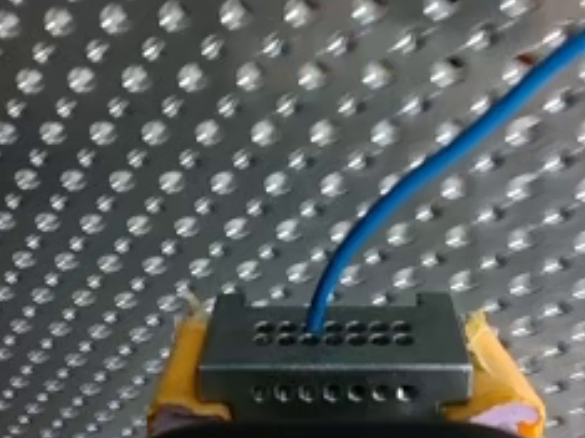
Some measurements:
point [16, 140] distance from lens: 277 mm.
farther item, point [125, 265] vs point [446, 272]: Point [125, 265].
sensor-to-point [98, 334] distance: 337 mm.
point [11, 163] depth from viewpoint: 285 mm.
greater camera distance (point [128, 235], point [464, 245]): Point [128, 235].
